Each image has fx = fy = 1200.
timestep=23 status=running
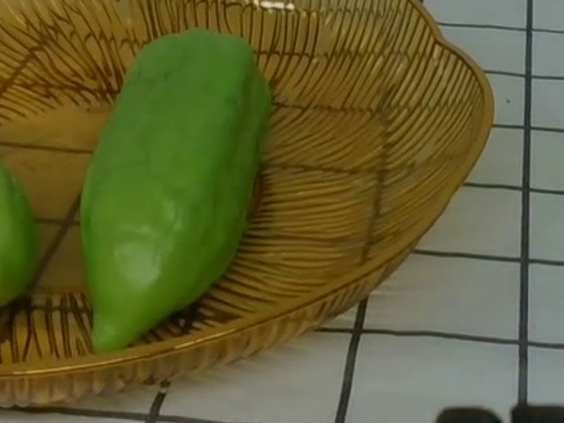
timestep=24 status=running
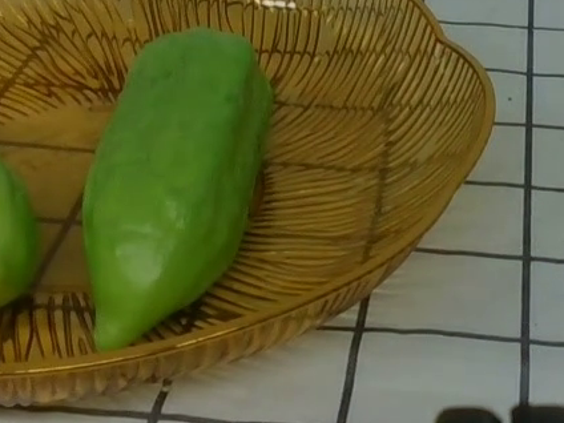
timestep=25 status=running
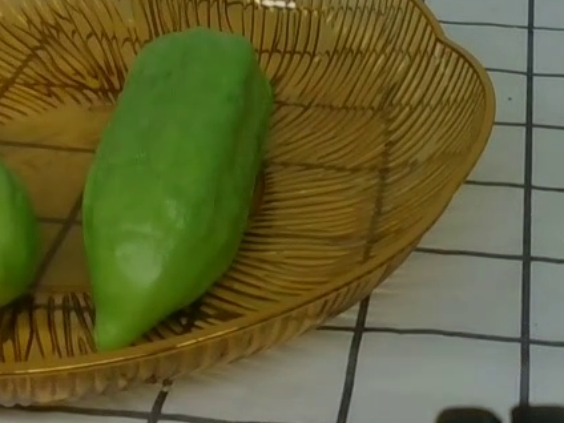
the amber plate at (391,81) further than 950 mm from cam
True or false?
False
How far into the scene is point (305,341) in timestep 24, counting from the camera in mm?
Roughly 349 mm
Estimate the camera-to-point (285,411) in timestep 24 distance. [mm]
Roughly 329 mm
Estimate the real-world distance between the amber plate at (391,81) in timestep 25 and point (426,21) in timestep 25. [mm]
Roughly 26 mm
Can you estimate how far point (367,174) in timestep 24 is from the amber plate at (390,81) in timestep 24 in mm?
Roughly 48 mm
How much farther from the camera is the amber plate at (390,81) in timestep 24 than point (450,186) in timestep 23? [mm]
85 mm
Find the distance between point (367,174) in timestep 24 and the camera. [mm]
Roughly 409 mm
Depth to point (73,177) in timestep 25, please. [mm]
Roughly 417 mm
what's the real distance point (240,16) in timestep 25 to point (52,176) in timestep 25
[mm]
Roughly 105 mm
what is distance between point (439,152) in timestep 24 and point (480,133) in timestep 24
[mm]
Roughly 23 mm
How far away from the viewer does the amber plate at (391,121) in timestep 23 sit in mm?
Roughly 429 mm
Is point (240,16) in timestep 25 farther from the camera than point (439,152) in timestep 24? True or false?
True
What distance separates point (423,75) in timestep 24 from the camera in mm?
Roughly 427 mm
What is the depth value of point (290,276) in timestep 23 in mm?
Roughly 371 mm
